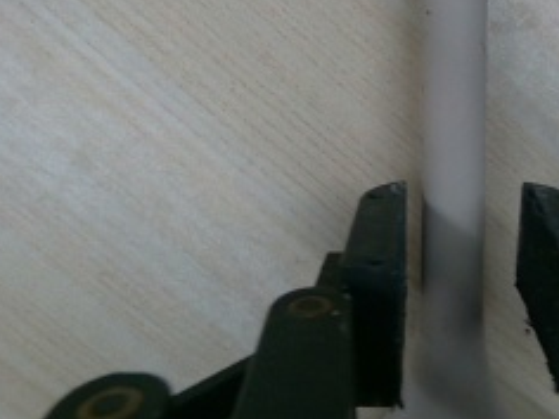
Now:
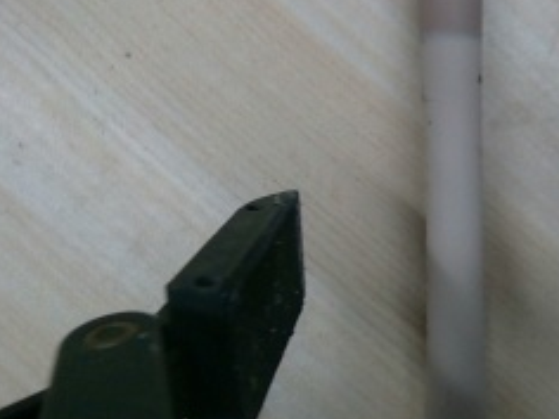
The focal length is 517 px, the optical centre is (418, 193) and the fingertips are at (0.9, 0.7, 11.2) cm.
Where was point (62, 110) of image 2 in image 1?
out of view
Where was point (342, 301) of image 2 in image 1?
[326, 227]
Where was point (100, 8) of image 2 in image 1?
out of view
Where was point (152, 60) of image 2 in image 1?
out of view
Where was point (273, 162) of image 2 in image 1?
[242, 63]
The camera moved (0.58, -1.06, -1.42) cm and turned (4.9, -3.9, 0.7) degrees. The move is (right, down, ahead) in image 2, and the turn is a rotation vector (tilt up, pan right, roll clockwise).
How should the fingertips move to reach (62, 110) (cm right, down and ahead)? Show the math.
Same point in image 1: out of view, so can't triangulate
Depth ≈ 13.0 cm
Right of the camera = (x − centre x) × depth ÷ focal length = (62 − 418) × 13.0 ÷ 517 = -9.0 cm
Down from the camera = (y − centre y) × depth ÷ focal length = (110 − 193) × 13.0 ÷ 517 = -2.1 cm
From the fingertips = (right, down, depth) − fingertips = (-9.0, -2.1, 13.0) − (0.9, 0.7, 11.2) = (-9.9, -2.8, 1.8) cm
If I closed now, would that point be between the fingertips? no
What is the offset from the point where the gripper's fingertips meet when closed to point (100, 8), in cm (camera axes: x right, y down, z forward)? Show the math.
Same point in image 1: out of view, so can't triangulate
Depth ≈ 13.0 cm
Right of the camera = (x − centre x) × depth ÷ focal length = (100 − 418) × 13.0 ÷ 517 = -8.0 cm
Down from the camera = (y − centre y) × depth ÷ focal length = (8 − 193) × 13.0 ÷ 517 = -4.7 cm
From the fingertips = (right, down, depth) − fingertips = (-8.0, -4.7, 13.0) − (0.9, 0.7, 11.2) = (-8.9, -5.4, 1.8) cm
If I closed now, would that point be between the fingertips? no
